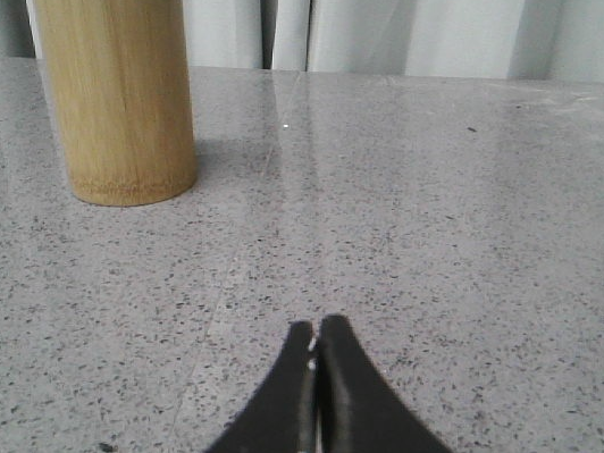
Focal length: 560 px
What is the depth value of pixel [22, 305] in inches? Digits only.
10.1

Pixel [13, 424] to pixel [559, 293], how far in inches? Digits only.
9.3

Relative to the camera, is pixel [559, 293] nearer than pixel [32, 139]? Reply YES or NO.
YES

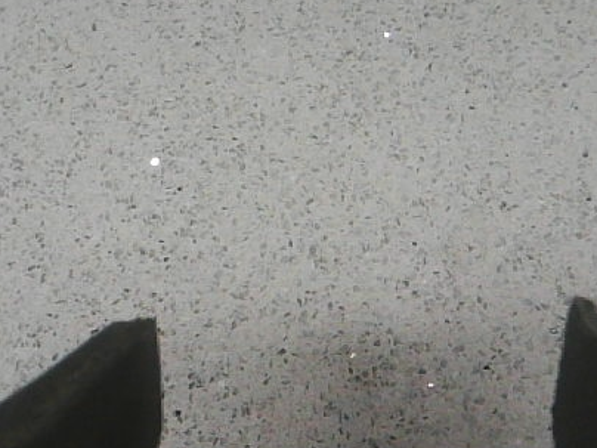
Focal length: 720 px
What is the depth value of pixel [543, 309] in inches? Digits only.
10.5

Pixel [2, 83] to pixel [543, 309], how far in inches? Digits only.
9.8

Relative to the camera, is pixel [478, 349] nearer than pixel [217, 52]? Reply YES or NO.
YES

